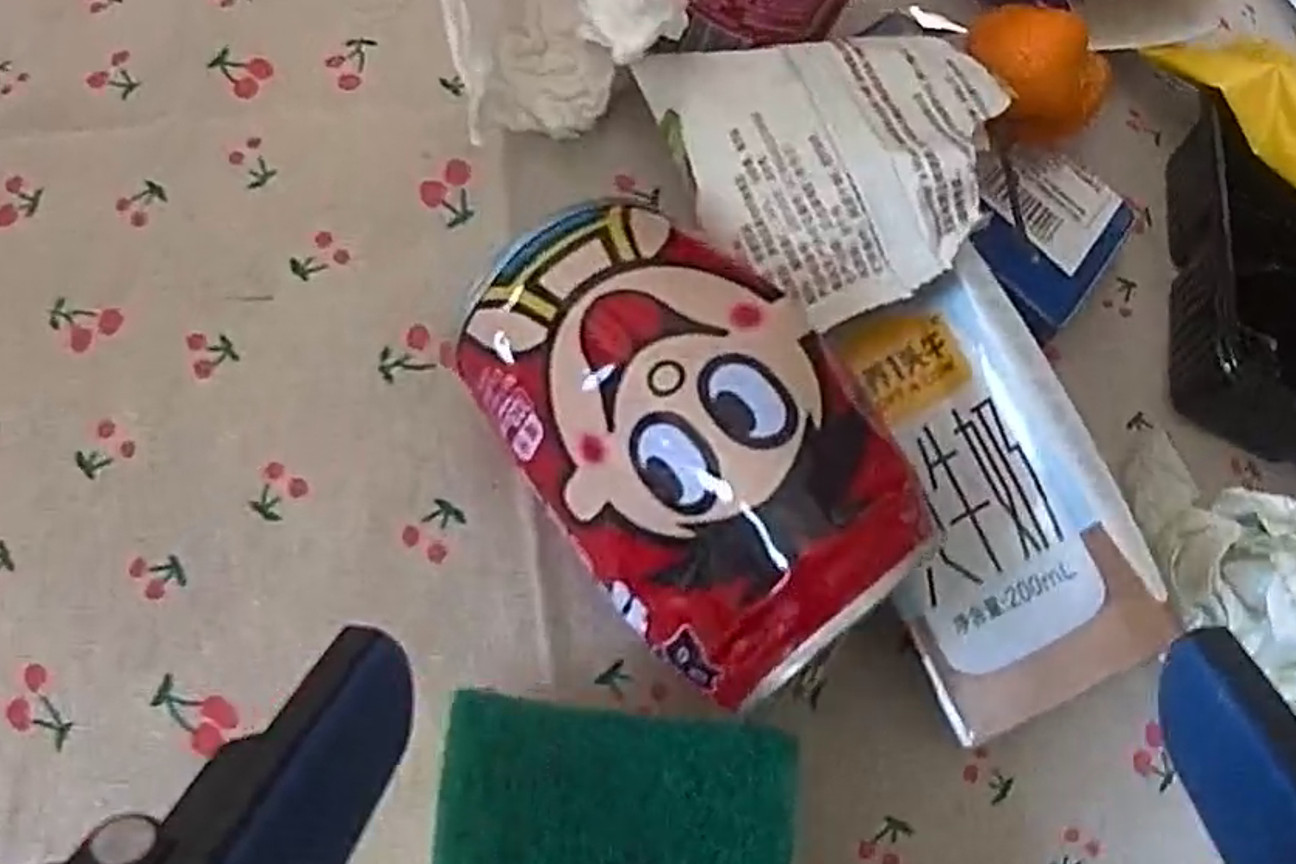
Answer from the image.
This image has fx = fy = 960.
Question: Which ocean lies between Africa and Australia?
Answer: The Indian Ocean lies between Africa and Australia.

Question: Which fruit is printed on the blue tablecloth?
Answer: The tablecloth is beige rather than blue, and it is printed with cherries.

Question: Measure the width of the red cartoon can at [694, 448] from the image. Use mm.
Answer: 53 mm

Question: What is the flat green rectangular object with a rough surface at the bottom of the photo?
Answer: A scouring pad

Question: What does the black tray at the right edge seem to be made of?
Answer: It seems to be made of plastic.

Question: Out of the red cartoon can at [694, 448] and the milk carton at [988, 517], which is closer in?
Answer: the red cartoon can

